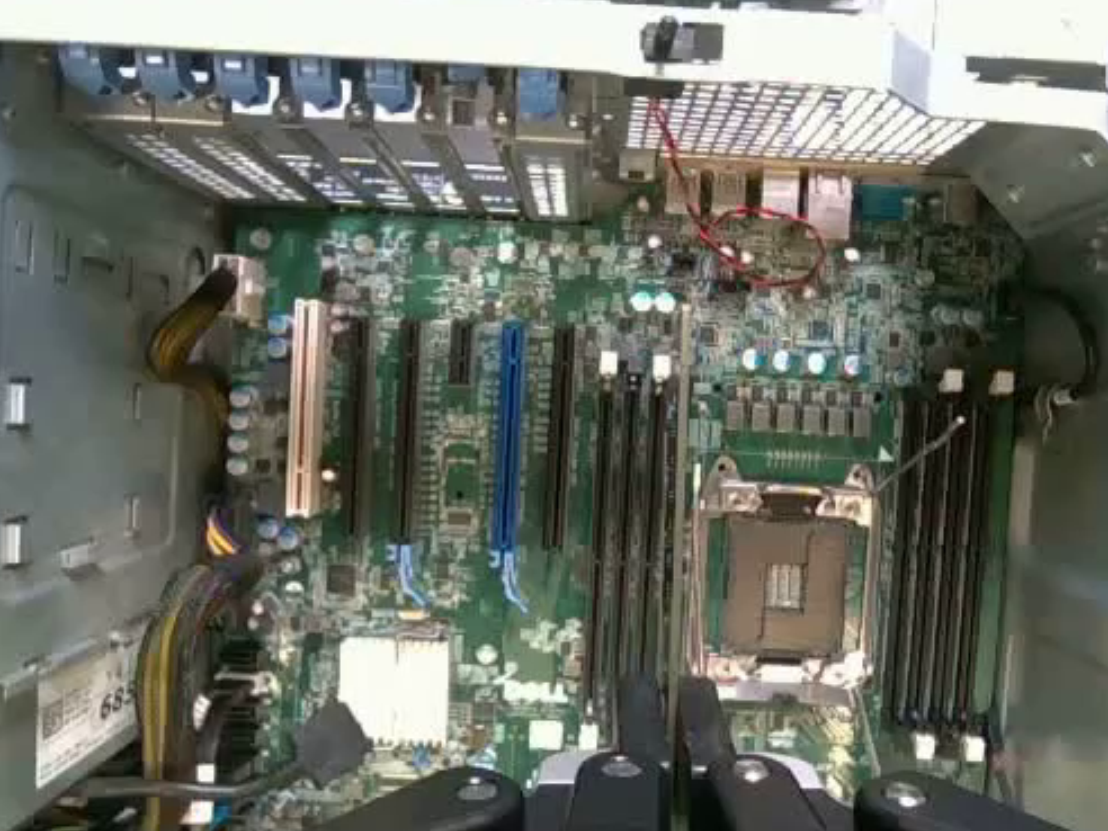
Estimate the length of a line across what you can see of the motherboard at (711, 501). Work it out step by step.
True size ~ 31.0 cm
Opposite edges: (218, 532), (1002, 483)
Size in pixels = sqrt((1002 - 218)**2 + (532 - 483)**2) = 786 px
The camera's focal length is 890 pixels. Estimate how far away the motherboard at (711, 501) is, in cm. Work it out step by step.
Depth = focal length * true size / size in pixels = 890 * 31.0 / 786 = 35.1 cm
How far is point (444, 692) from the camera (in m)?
0.360
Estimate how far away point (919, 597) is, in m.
0.362
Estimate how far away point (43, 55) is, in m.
0.238
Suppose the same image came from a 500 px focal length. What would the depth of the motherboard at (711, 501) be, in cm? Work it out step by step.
Depth = focal length * true size / size in pixels = 500 * 31.0 / 786 = 19.7 cm
